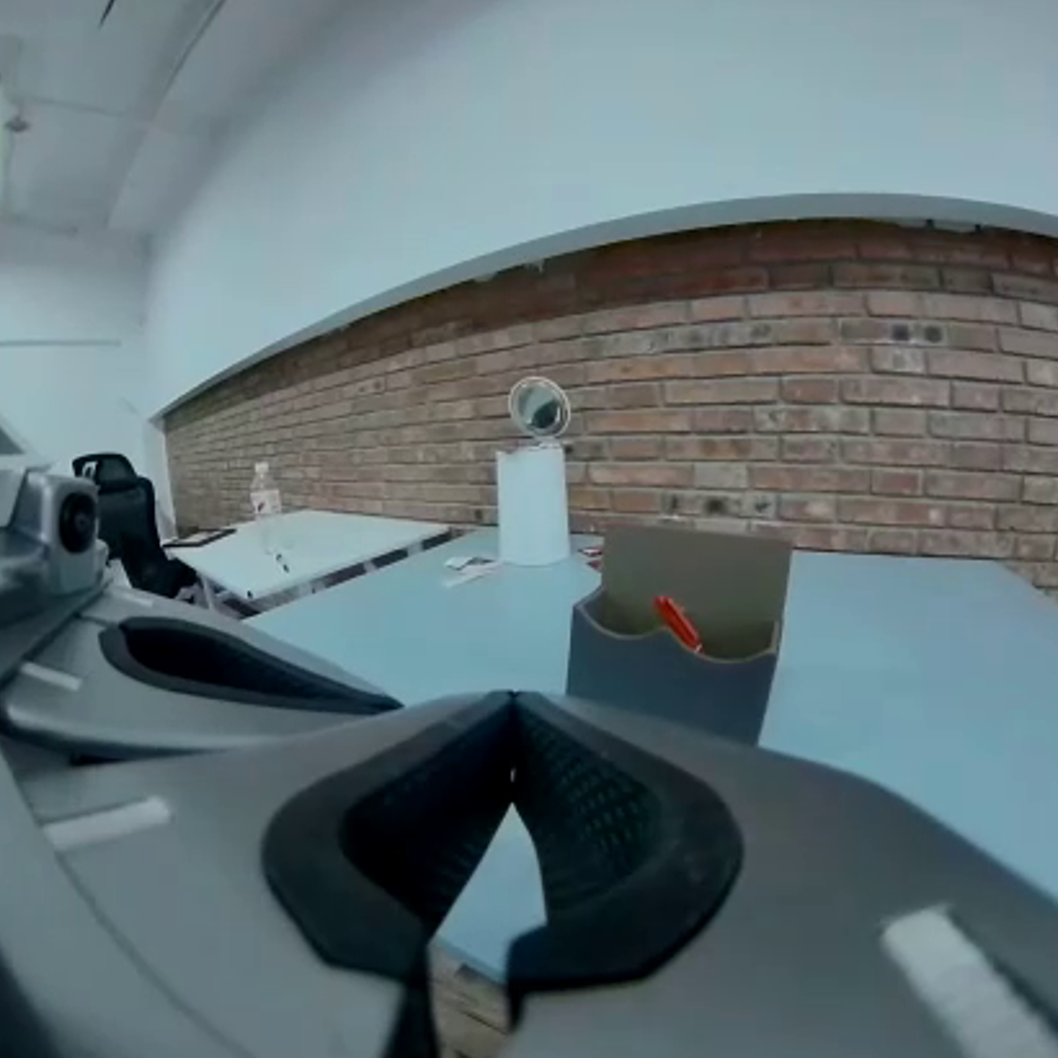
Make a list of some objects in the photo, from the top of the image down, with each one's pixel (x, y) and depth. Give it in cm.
1. round mirror: [538, 406], 76.7 cm
2. white cylinder: [532, 483], 69.2 cm
3. clear plastic bottle: [264, 496], 84.5 cm
4. white table: [256, 563], 80.1 cm
5. gray storage box: [734, 589], 27.3 cm

